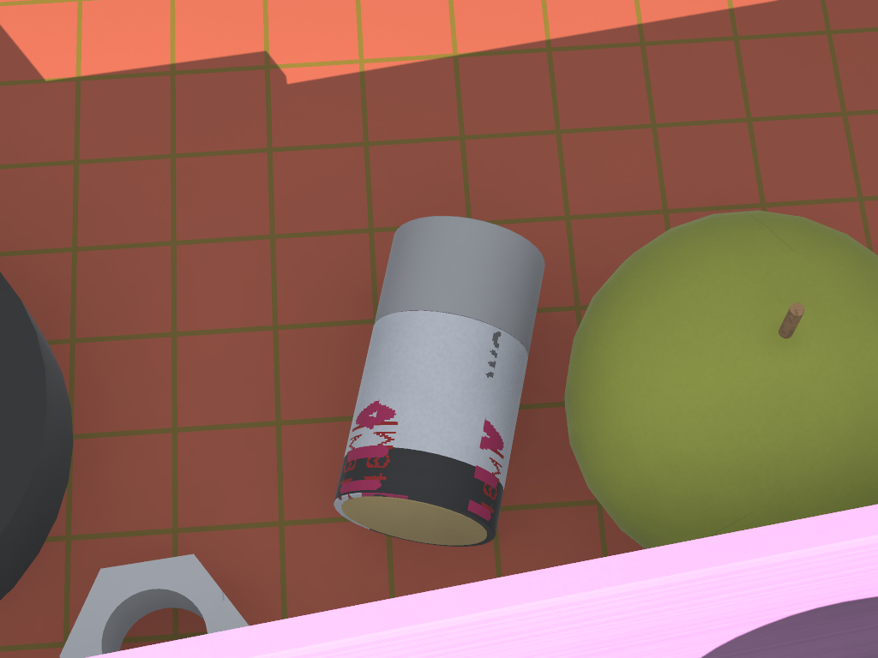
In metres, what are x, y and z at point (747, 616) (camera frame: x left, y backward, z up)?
(-0.048, -0.247, -0.045)

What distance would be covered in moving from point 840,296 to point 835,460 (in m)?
0.030

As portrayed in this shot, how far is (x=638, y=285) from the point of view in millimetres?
293

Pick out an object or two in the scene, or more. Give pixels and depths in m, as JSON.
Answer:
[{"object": "battery", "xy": [442, 383], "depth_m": 0.311}]

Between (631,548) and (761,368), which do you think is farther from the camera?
(631,548)

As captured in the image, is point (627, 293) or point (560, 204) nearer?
point (627, 293)

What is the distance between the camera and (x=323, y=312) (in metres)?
0.353

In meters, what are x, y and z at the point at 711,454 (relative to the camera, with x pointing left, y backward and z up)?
(-0.048, -0.277, -0.022)

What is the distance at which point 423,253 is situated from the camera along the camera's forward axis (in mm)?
324

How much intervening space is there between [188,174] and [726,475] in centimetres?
15.3

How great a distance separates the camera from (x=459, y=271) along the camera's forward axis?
320 mm

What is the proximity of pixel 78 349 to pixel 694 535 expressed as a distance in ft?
0.474

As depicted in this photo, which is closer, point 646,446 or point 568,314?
point 646,446

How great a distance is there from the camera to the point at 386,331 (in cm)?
32.2

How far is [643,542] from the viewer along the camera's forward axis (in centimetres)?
30.1

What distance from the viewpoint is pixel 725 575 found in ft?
0.705

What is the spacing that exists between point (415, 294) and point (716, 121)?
3.76 inches

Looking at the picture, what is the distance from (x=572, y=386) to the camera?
0.303 m
